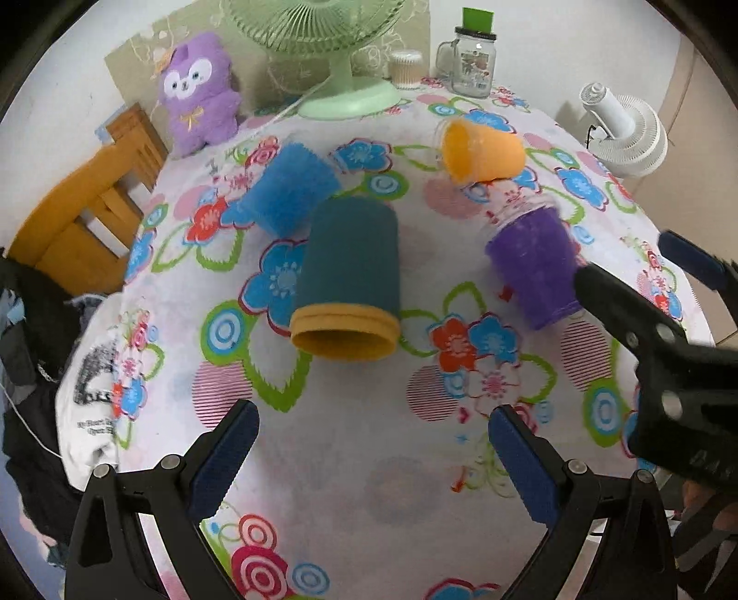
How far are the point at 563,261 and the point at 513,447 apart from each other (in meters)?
0.13

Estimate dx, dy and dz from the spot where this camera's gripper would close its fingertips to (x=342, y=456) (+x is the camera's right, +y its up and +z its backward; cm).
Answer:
(-1.9, -5.3, -3.8)

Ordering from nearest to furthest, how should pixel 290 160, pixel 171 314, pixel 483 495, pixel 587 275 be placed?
pixel 587 275, pixel 483 495, pixel 290 160, pixel 171 314

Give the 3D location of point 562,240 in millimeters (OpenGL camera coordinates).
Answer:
(126, 54, -151)

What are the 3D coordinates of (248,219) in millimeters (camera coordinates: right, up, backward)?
(-128, 106, -262)

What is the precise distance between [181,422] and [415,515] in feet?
0.62

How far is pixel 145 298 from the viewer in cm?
23.3

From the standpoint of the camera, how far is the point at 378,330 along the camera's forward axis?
0.488 feet

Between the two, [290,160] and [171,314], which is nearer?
[290,160]

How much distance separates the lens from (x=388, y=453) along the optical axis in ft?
0.55

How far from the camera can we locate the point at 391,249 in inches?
7.23

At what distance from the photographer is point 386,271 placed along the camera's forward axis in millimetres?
169

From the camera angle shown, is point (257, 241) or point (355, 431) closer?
point (355, 431)

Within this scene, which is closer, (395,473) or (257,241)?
(395,473)

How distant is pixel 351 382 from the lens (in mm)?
188

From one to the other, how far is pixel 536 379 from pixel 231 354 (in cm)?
23.1

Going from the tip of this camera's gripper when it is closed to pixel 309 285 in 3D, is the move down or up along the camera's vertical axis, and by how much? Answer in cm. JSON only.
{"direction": "up", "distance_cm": 5.5}

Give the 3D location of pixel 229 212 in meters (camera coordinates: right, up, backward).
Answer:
(-0.158, 0.122, -0.270)

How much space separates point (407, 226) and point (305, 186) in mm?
95

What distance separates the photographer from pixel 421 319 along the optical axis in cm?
20.3

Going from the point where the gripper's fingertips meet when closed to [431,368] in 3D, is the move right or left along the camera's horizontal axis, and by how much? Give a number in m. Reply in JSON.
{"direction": "right", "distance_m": 0.041}

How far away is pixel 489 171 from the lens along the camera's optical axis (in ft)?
0.74

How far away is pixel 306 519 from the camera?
0.496 ft

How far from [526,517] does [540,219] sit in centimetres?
20.2

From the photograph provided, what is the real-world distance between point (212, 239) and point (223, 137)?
9.71 inches

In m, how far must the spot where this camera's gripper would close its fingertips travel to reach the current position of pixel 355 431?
0.06

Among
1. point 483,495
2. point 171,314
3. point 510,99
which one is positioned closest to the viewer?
point 483,495
